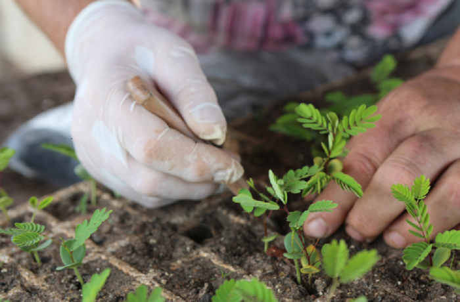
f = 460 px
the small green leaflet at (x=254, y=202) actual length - 2.6 centimeters.
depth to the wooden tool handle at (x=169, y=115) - 30.9 centimeters.
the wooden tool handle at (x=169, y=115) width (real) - 1.0 centimeters.
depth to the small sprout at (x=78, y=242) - 25.7 centimeters.
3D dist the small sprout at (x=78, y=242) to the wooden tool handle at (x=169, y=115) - 10.1 centimeters.
